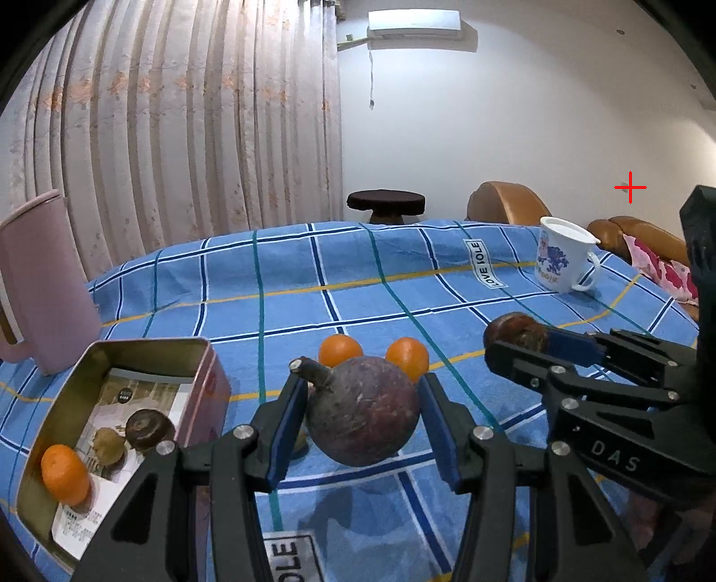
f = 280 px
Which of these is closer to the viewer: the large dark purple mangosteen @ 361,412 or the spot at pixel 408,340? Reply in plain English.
The large dark purple mangosteen @ 361,412 is the nearer one.
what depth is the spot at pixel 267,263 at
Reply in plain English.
It's 33.8 cm away.
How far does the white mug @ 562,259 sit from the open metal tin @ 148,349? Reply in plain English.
~50.4 cm
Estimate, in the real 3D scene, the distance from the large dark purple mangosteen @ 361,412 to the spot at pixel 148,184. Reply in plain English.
They're about 119.4 cm apart.
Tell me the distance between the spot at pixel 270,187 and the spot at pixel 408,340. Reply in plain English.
roughly 163.3 cm
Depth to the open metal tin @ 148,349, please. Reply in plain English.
About 18.1 cm.
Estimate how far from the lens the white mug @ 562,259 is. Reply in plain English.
Close to 31.7 cm.
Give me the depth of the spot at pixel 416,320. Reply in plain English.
Close to 28.4 cm.
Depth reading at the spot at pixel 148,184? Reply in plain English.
It's 76.1 cm away.
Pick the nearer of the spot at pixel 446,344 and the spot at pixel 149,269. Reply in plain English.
Pretty sure it's the spot at pixel 446,344.
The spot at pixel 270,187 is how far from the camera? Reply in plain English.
152.2 cm, roughly.
